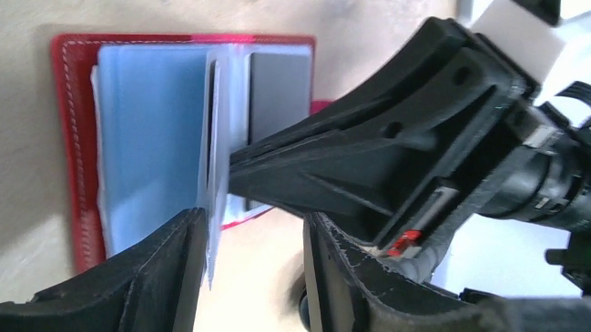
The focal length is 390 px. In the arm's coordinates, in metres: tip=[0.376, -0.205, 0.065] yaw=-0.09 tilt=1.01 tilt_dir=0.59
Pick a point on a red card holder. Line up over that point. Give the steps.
Red card holder: at (74, 46)
Spot straight below the gripper: (168, 187)
Error right in the image: about -0.036 m
Error up in the image: about 0.062 m
Image right, in the arm's axes = (cos(yaw), sin(yaw)) = (cos(-0.09), sin(-0.09)) = (0.996, -0.090)
Image up, in the arm's axes = (-sin(yaw), cos(yaw)) = (0.090, 0.996)
Move = error right * image right + error up * image up = -0.036 * (0.996, -0.090) + 0.062 * (0.090, 0.996) = (-0.030, 0.065) m
New position = tip + move = (0.376, -0.205) + (-0.030, 0.065) = (0.346, -0.140) m
Length of the move = sqrt((-0.030)^2 + 0.065^2) = 0.072 m
Lined up before moving (within 0.02 m)? 0.072 >= 0.02, so no
